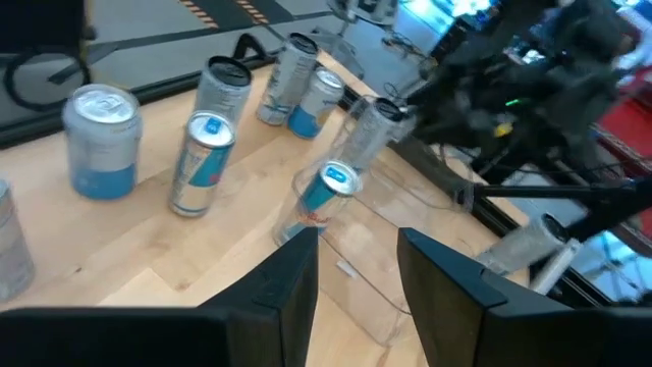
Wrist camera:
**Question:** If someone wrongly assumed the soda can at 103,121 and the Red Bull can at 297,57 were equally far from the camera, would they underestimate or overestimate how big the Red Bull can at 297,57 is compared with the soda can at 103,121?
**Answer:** underestimate

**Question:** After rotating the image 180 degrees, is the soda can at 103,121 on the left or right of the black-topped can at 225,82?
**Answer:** right

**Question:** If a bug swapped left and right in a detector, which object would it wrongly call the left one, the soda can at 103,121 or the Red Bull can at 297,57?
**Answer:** the Red Bull can

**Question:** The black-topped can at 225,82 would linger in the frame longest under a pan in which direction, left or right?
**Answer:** left

